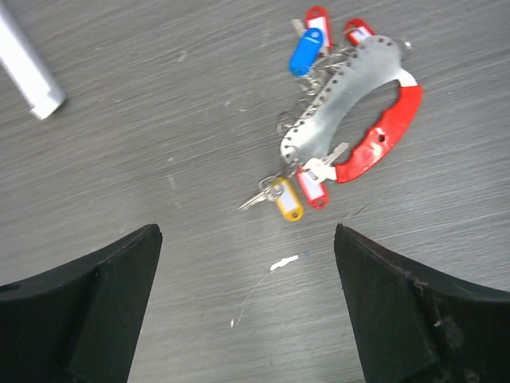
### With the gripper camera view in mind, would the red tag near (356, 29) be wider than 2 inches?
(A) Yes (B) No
B

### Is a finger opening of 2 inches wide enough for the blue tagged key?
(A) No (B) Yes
B

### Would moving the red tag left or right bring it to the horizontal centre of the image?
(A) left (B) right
A

